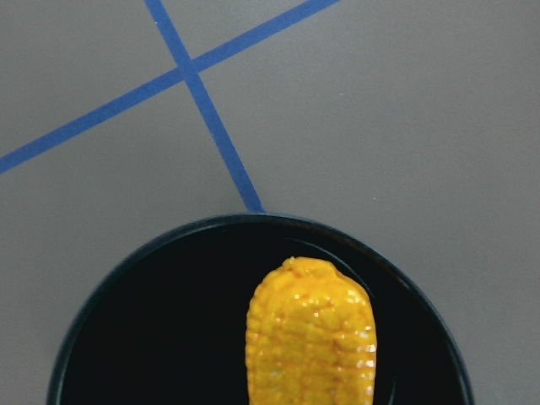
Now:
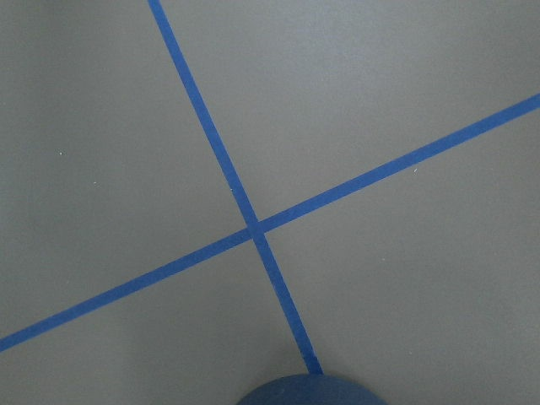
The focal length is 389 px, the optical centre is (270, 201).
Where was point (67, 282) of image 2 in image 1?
out of view
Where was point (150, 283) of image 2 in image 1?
[63, 140]
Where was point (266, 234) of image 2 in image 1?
[200, 73]
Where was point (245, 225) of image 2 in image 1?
[175, 64]
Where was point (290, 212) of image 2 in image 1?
[228, 46]
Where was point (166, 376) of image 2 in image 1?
[87, 246]
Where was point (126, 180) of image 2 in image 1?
[27, 20]
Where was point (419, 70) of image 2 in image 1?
out of view
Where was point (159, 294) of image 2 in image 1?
[75, 151]
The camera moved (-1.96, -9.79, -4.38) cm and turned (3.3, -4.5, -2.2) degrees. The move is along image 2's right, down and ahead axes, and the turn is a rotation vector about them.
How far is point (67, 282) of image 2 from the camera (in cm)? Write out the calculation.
Match in image 1: out of view, so can't triangulate
Depth ≈ 32.8 cm
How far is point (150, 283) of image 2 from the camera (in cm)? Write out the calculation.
Match in image 1: (63, 140)
Lens distortion: small
With the camera's turn undone = (63, 140) rotated by (-3.3, 4.5, 2.2) degrees = (104, 158)
Parallax in y = 158 - 283 = -125 px
Pixels from centre = 158 - 201 = -43 px
Depth = (focal length × move down - pixels from centre × move ahead) / parallax = (389 × (-9.79) - (-43) × (-4.38)) / (-125) = (-3808.31 - 188.34) / (-125) = -3996.65 / (-125) = 32.0 cm
